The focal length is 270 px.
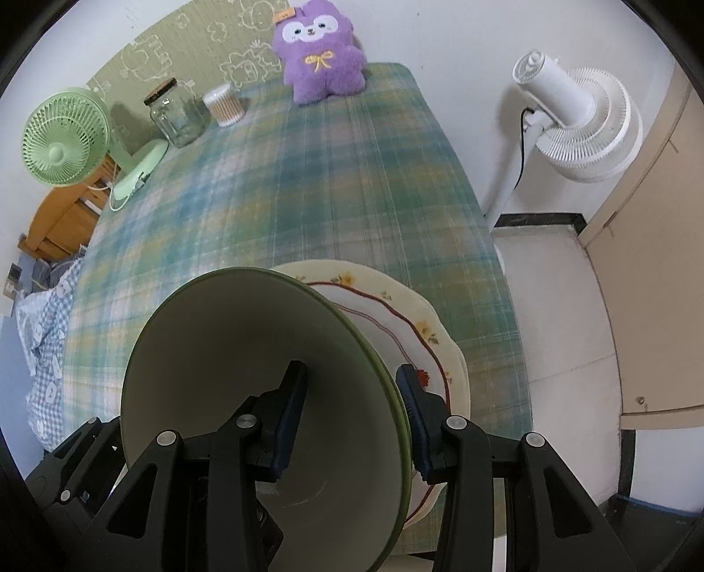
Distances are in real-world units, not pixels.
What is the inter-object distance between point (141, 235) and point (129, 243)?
0.033 metres

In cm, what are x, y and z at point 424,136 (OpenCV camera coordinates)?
(9.2, -20.5, 28.3)

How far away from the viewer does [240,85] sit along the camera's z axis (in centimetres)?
40.7

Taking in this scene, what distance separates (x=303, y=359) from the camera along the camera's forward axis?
118 mm

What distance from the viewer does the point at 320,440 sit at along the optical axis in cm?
11.6

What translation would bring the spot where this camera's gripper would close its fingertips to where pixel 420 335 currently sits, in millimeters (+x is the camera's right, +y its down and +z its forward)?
(42, -16, 33)

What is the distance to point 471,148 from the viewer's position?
0.624 m

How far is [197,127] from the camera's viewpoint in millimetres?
381

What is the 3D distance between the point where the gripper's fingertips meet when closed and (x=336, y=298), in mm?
63

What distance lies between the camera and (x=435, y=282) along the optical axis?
21.9 cm

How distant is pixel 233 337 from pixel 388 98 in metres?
0.402

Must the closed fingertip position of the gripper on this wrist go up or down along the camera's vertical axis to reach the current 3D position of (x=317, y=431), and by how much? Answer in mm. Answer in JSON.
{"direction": "down", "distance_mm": 25}

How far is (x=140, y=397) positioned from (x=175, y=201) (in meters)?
0.352

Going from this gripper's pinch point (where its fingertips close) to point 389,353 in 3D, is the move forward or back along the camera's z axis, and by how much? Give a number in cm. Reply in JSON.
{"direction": "forward", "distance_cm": 3.4}

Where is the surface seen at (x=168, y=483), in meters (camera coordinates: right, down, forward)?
(-0.048, 0.047, 0.047)

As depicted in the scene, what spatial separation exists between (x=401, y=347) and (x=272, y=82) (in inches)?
22.22

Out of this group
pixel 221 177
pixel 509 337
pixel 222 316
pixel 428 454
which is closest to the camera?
pixel 428 454

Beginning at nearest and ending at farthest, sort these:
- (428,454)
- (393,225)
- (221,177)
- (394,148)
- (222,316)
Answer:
(428,454), (222,316), (393,225), (394,148), (221,177)

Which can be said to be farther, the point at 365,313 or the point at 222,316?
the point at 365,313

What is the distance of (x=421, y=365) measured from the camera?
15.5 cm

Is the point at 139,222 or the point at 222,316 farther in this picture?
the point at 139,222

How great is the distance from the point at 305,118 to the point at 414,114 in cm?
16.1

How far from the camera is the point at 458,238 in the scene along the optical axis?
22.8cm

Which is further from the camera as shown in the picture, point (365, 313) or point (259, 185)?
point (259, 185)

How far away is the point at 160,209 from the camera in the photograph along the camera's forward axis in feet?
1.106

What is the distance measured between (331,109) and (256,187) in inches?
7.05

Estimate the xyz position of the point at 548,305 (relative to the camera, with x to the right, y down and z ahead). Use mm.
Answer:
(785, 14, 868)
